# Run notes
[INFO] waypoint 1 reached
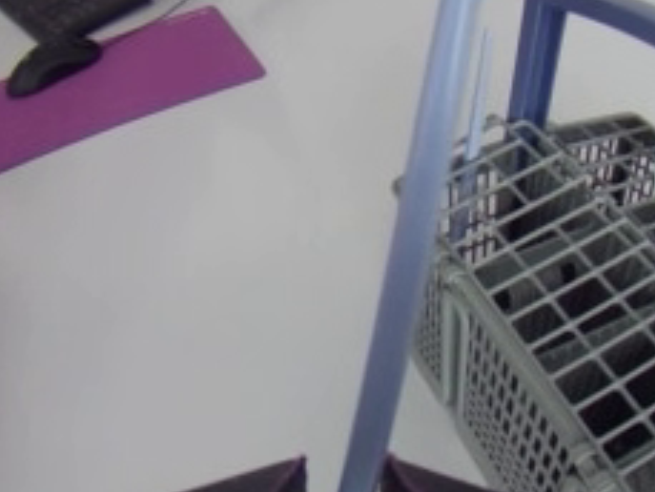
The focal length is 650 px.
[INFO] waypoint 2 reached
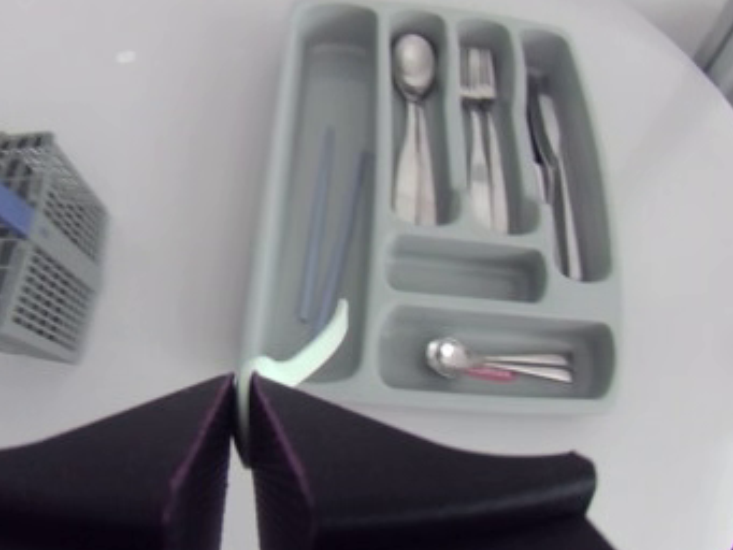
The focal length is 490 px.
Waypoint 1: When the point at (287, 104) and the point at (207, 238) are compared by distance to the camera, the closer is the point at (207, 238).
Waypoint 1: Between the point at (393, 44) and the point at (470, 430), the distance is 477mm.
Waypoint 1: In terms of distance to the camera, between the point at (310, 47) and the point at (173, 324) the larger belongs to the point at (310, 47).
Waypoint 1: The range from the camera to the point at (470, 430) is 303mm.
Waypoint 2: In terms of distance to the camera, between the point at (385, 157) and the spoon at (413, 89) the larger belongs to the spoon at (413, 89).
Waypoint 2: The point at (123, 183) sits 397mm from the camera.
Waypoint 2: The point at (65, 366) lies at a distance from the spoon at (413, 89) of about 394mm.
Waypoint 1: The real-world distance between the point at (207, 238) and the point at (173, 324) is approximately 82mm.
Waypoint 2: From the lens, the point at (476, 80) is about 447mm away.
